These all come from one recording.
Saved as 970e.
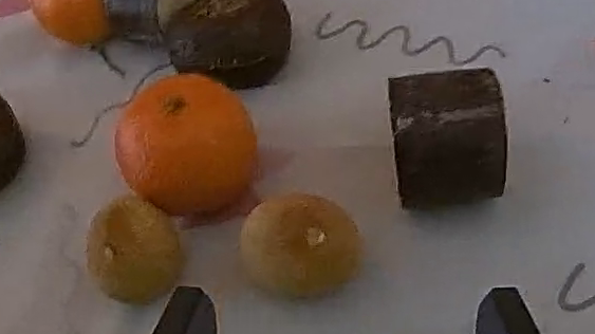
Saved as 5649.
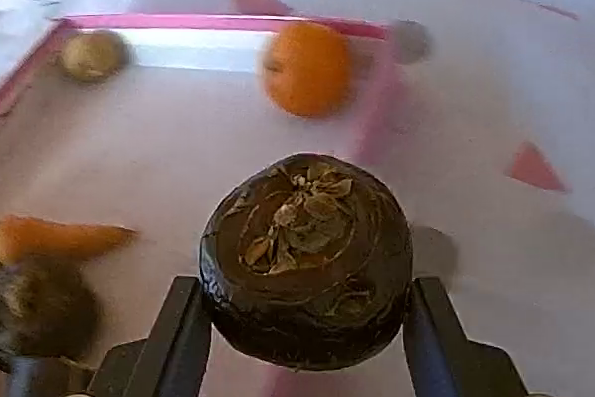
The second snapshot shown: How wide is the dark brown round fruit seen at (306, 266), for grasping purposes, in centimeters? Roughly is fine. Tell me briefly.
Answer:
About 4 cm across.
